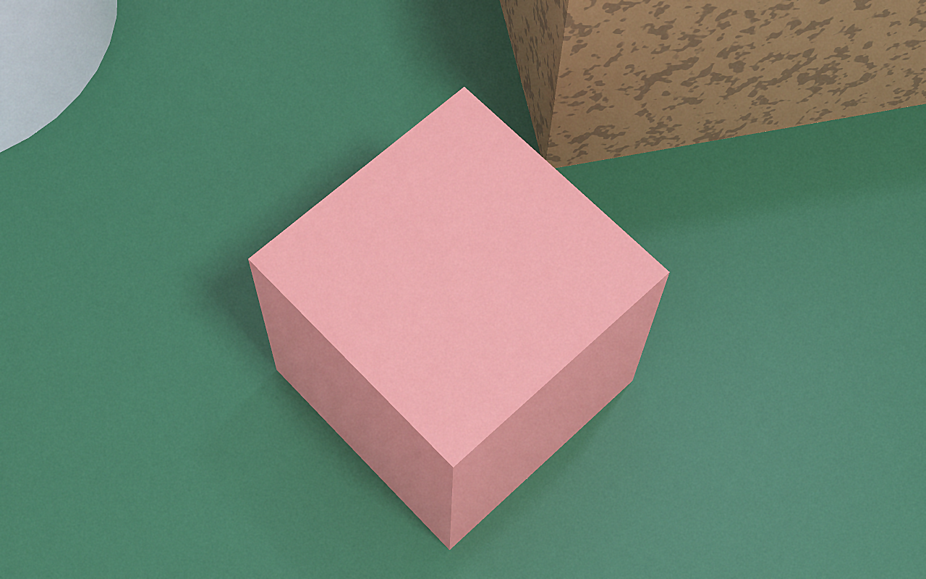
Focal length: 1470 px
Question: is the camera less than 10 centimeters away from the cube located at <456, 313>
Write 1 for yes and 0 for no.
Answer: 0

Question: how far the point at <212, 531> from the point at <546, 321>
In cm, please.
Answer: about 8.2 centimeters

Question: Estimate the camera's range to the point at <704, 123>. In cm, please.
Answer: about 30.9 centimeters

Question: Report the point-to-point distance between the point at <449, 263> and the cube located at <456, 313>. In cm, please.
Answer: about 0.9 centimeters

Question: camera distance: the point at <731, 50> less than the point at <464, 307>? Write 1 for yes and 0 for no.
Answer: 0

Question: i need the depth for the point at <368, 441>
In cm, please.
Answer: about 26.9 centimeters

Question: What's the 3D distance the point at <704, 123> to the point at <731, 50>, in cm?
Answer: about 2.7 centimeters

